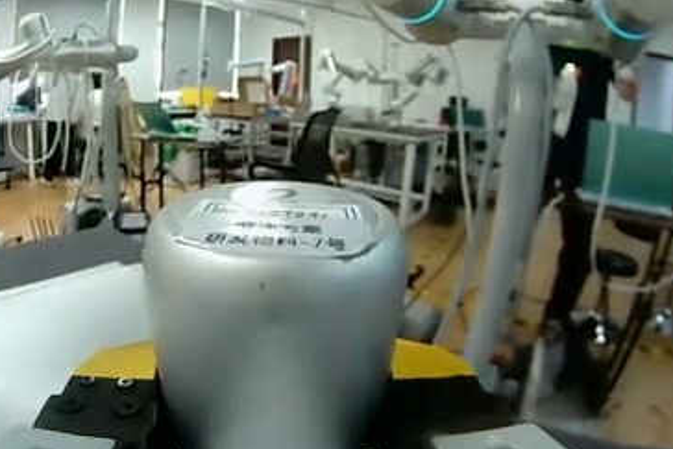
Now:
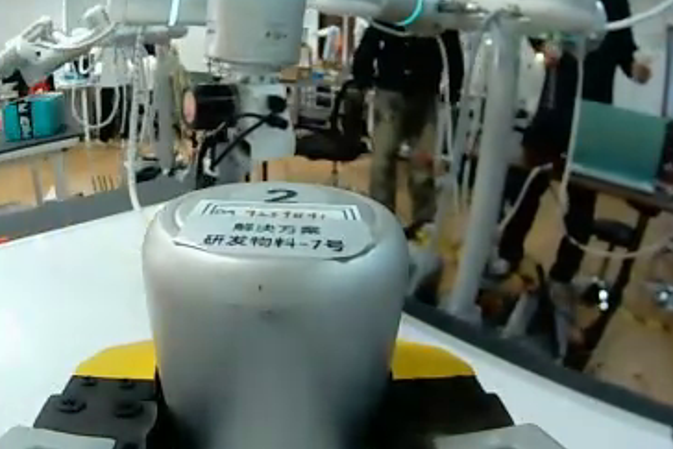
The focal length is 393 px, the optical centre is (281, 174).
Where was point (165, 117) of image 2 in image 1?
[110, 154]
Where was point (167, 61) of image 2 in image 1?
[114, 90]
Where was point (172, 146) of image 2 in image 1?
[118, 187]
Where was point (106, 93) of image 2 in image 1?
[50, 127]
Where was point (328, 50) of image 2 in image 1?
[284, 86]
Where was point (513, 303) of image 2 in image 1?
[527, 355]
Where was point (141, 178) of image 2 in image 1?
[84, 222]
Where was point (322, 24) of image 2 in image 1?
[277, 59]
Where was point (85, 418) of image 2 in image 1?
on the gripper
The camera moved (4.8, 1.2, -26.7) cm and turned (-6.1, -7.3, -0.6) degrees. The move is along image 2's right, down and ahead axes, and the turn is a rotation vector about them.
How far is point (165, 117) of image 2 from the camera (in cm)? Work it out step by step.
Same point in image 1: (110, 154)
Lens distortion: too large to triangulate
Depth by eye ≈ 234.5 cm
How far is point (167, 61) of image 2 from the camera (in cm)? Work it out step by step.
Same point in image 1: (114, 90)
Lens distortion: too large to triangulate
Depth by eye ≈ 226.5 cm
